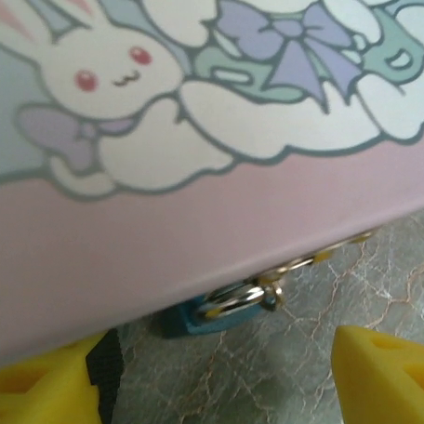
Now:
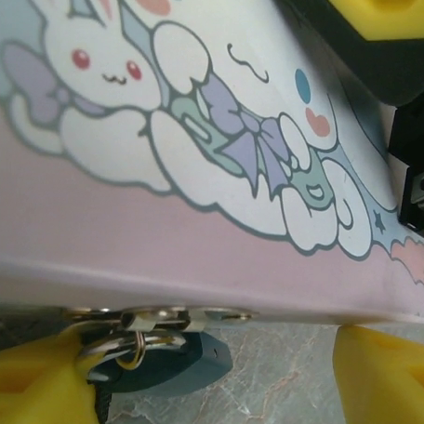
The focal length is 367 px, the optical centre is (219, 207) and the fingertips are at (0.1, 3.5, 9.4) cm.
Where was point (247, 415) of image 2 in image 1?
[389, 299]
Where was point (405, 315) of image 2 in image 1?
out of view
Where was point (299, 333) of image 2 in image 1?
out of view
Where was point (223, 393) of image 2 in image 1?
[356, 279]
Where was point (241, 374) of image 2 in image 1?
[373, 260]
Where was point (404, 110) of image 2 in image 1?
out of view
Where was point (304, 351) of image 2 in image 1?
out of view
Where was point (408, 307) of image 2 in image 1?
out of view
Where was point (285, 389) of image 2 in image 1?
out of view
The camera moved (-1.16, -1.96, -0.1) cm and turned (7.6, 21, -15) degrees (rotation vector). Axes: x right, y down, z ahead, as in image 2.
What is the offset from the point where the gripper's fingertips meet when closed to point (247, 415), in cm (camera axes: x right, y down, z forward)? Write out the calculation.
Same point in image 1: (389, 299)
Lens distortion: small
With the camera's turn undone = (389, 299) rotated by (-7.6, -21, 15) degrees = (215, 366)
Shift in y = 366 - 415 = -49 px
Pixels from centre = 366 - 207 = 159 px
Depth = (focal length × move down - pixels from centre × move ahead) / shift = (367 × (-1.96) - 159 × (-0.1)) / (-49) = (-719.32 - (-15.9)) / (-49) = -703.42 / (-49) = 14.4 cm
Right of the camera = (x - centre x) × depth / focal length = (247 - 219) × 14.4 / 367 = 1.1 cm
Down from the camera = (y - centre y) × depth / focal length = (415 - 207) × 14.4 / 367 = 8.2 cm
Offset = (right, down, depth) - fingertips = (1.1, 8.2, 14.4) - (0.1, 3.5, 9.4) = (1.0, 4.7, 5.0) cm
Would closing now pinch that exact spot? no
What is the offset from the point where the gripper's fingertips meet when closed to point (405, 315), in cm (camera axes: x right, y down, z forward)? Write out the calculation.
Same point in image 1: out of view, so can't triangulate
Depth ≈ 8.2 cm
Right of the camera = (x - centre x) × depth / focal length = (405 - 219) × 8.2 / 367 = 4.2 cm
Down from the camera = (y - centre y) × depth / focal length = (315 - 207) × 8.2 / 367 = 2.4 cm
Offset = (right, down, depth) - fingertips = (4.2, 2.4, 8.2) - (0.1, 3.5, 9.4) = (4.1, -1.1, -1.2) cm
Would closing now pinch that exact spot? maybe
